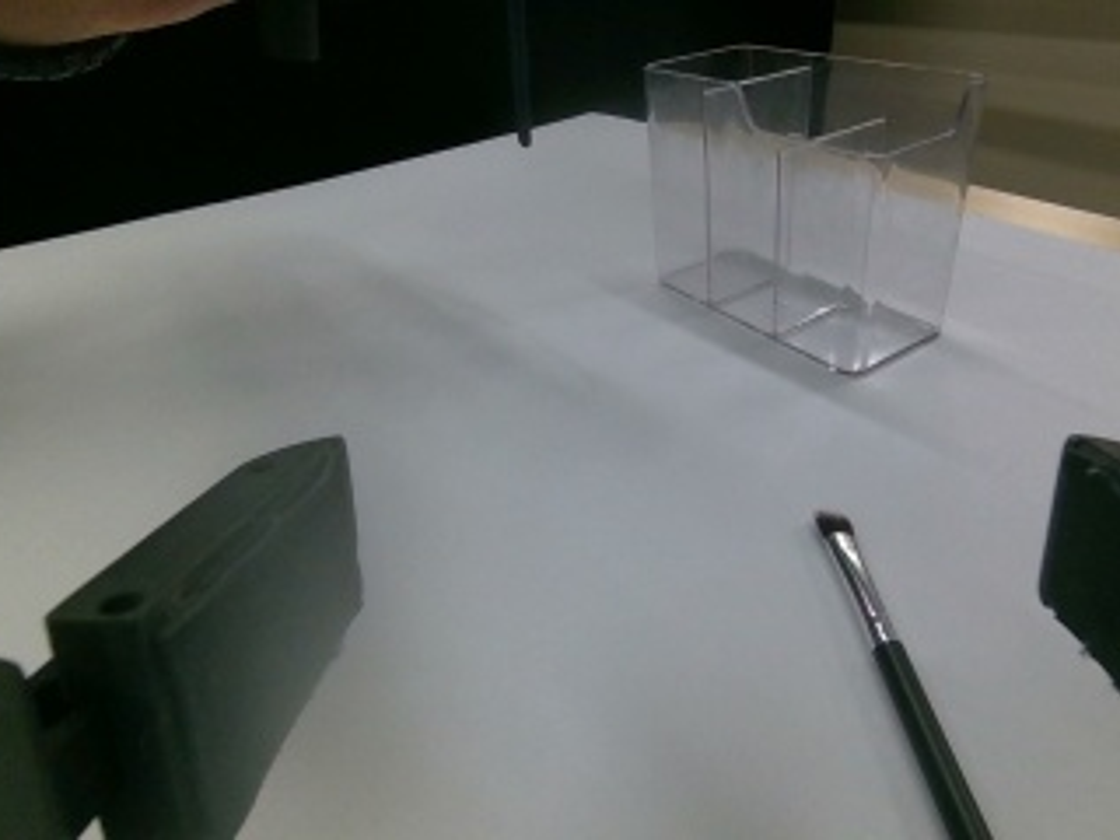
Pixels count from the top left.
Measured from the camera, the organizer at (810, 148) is 25.9 centimetres away.
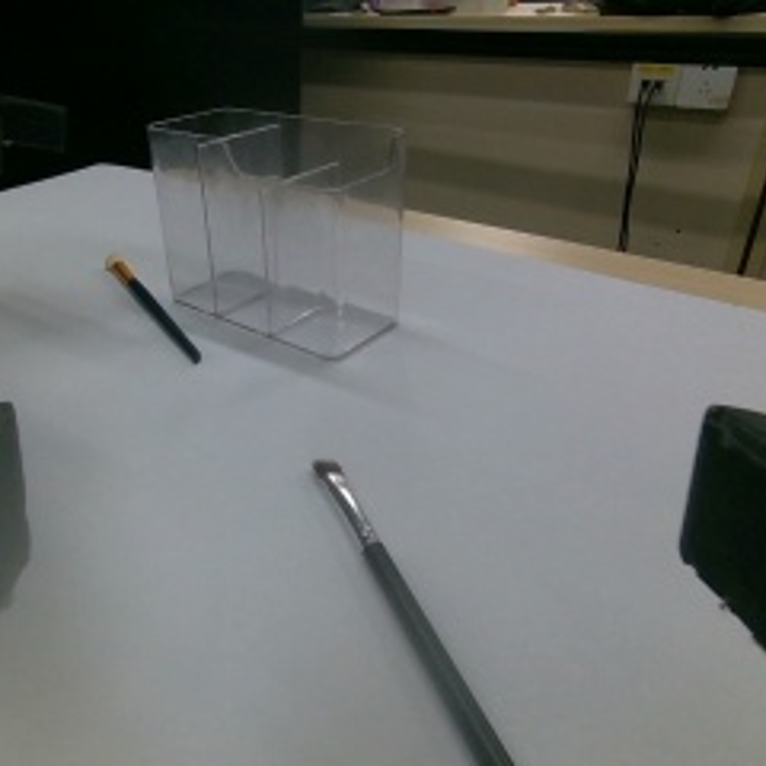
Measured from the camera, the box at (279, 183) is 30.9 centimetres away.
